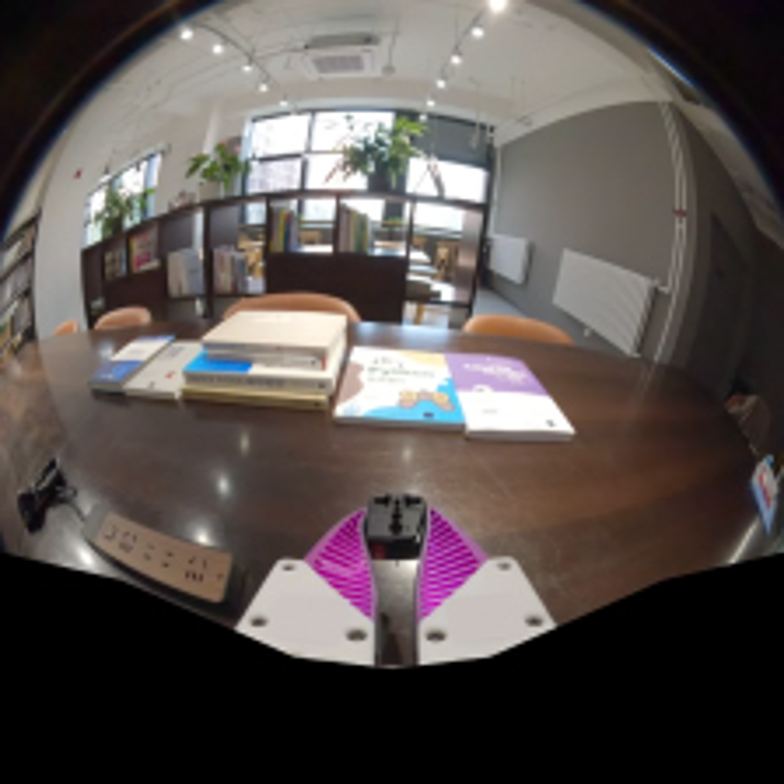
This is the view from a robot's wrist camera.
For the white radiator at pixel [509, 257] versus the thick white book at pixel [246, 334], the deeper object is the white radiator.
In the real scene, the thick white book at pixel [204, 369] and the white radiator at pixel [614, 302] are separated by 309 centimeters, point to point.
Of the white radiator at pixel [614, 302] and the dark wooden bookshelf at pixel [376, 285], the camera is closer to the dark wooden bookshelf.
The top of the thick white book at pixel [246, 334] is 9 centimeters above the table.
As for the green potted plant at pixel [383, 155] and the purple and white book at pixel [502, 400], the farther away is the green potted plant.
